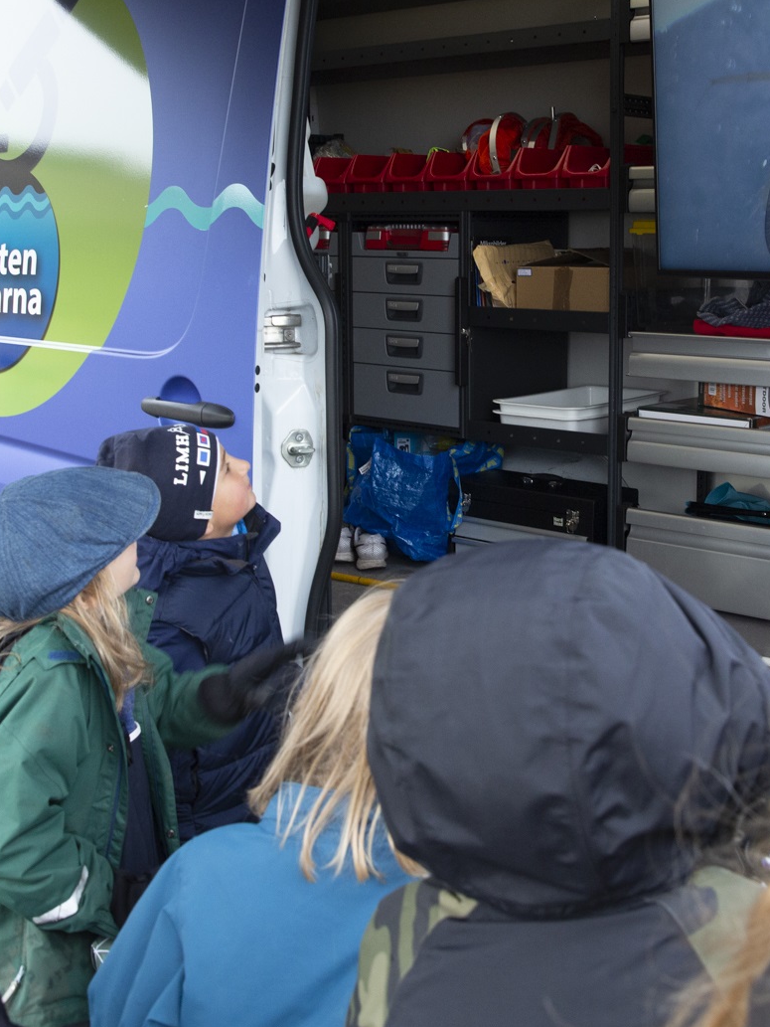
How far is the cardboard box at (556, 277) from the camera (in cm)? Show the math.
Edge pixels: (515, 280), (608, 280)
True size ≈ 28.3 cm
Apparent size = 608 − 515 = 93 px
Focal length ≈ 1250 px
Distance from the camera = focal length × true size / apparent size = 1250 × 28.3 / 93 = 380.4 cm
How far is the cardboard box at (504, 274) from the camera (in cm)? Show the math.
Edge pixels: (471, 253), (556, 253)
True size ≈ 26.5 cm
Apparent size = 556 − 471 = 85 px
Distance from the camera = focal length × true size / apparent size = 1250 × 26.5 / 85 = 389.7 cm
